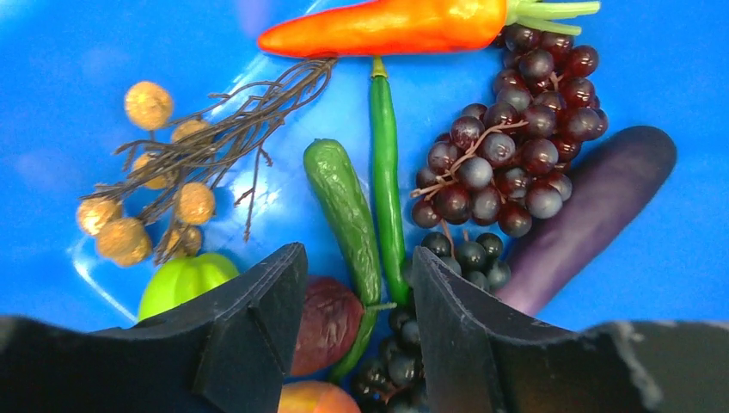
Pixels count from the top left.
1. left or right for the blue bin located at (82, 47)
left
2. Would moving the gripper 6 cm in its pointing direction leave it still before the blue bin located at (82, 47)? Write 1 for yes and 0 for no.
0
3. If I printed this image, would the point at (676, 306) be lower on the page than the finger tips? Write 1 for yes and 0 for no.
1
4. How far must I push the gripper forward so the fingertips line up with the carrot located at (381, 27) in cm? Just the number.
13
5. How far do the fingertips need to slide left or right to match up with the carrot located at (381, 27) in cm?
right 1
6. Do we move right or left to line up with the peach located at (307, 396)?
left
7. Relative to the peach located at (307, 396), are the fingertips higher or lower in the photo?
higher
